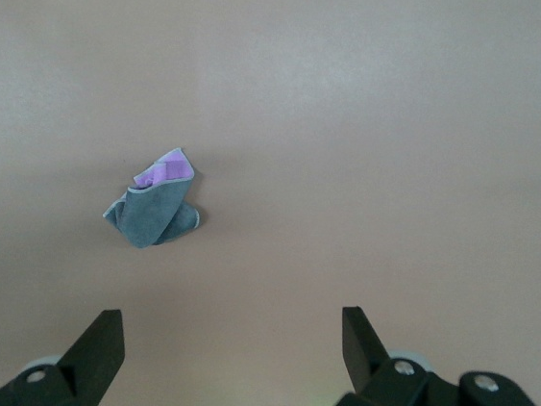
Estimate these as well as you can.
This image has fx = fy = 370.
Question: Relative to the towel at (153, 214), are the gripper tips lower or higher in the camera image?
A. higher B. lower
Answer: B.

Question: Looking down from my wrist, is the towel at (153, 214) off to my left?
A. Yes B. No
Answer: A.

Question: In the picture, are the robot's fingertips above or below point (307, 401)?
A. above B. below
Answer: A.

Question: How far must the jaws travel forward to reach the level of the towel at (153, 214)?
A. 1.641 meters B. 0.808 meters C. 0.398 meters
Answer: C.

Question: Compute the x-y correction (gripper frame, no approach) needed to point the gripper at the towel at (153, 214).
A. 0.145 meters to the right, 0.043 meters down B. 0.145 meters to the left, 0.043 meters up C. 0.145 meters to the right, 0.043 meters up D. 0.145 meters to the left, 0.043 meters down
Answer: D.

